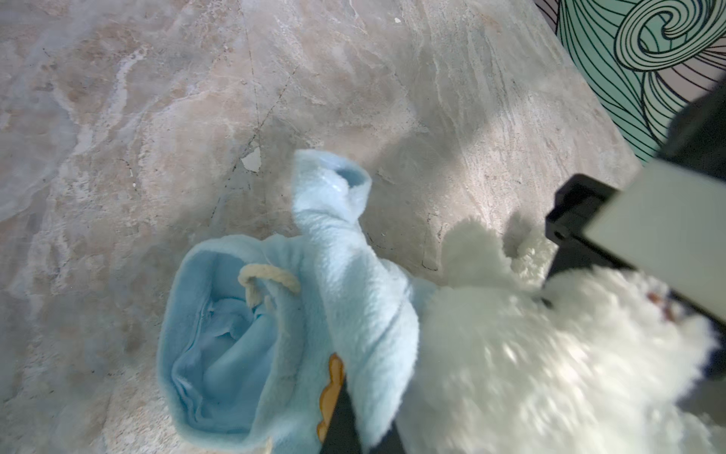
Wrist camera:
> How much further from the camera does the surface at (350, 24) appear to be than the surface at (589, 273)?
approximately 7.1 inches
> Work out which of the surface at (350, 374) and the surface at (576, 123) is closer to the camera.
the surface at (350, 374)
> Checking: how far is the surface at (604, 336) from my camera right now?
approximately 3.2 inches
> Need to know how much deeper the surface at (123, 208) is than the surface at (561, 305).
approximately 3.1 inches
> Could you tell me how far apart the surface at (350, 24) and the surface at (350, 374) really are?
approximately 12.7 inches
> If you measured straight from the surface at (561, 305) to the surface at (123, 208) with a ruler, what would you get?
approximately 9.7 inches
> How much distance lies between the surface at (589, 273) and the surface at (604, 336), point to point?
approximately 0.9 inches
